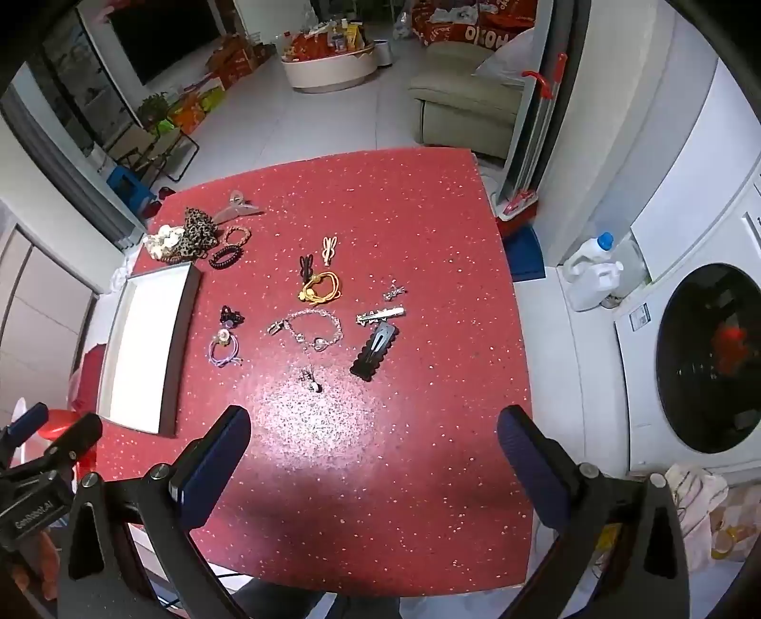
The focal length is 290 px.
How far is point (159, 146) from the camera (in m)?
1.393
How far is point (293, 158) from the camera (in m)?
1.423
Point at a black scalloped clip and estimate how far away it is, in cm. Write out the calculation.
Pixel: (374, 351)
Edges: (359, 376), (390, 323)
Apparent span = sqrt((390 - 359)^2 + (376 - 323)^2) = 61 px
True span ≈ 7.8 cm
Distance from the camera = focal length * true span / apparent span = 290 * 7.8 / 61 = 37.1 cm
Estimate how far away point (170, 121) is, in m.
1.526
